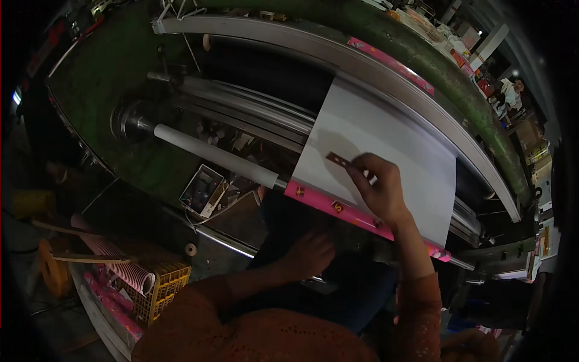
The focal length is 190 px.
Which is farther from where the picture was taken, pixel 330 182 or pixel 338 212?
pixel 330 182

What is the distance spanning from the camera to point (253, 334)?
19.0 centimetres

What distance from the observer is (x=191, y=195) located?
80.1cm

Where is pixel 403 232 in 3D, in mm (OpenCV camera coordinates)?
(182, 72, 231)

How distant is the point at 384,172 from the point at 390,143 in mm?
218

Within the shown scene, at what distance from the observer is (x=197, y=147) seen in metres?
0.33

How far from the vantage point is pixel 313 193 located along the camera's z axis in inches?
12.98

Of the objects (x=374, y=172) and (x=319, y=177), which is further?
(x=319, y=177)

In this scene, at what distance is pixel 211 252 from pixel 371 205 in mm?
998

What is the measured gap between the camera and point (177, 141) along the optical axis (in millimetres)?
326

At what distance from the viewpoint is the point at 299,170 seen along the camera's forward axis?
349 millimetres

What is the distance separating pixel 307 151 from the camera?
0.36 metres

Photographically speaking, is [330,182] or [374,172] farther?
[330,182]

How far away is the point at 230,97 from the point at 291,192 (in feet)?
0.89

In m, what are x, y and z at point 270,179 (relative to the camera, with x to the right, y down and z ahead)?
(-0.022, -0.009, 0.315)

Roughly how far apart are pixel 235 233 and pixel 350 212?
2.375ft

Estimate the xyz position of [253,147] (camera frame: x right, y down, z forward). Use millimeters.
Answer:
(-172, -206, 1012)

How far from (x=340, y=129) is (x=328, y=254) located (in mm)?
266

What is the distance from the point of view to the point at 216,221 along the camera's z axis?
90.4 cm

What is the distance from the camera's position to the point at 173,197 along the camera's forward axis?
2.401 feet

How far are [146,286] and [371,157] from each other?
86.3 cm
